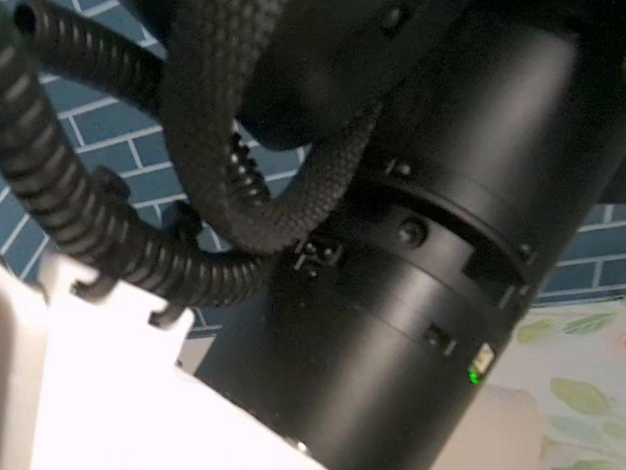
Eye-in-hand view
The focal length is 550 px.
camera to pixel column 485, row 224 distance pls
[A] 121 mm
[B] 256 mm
[A] 121 mm
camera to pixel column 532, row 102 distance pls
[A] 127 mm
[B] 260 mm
[A] 127 mm
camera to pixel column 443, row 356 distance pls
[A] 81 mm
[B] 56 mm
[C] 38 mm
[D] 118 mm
[D] 118 mm
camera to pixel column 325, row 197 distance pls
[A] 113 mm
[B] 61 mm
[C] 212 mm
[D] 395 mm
[A] 113 mm
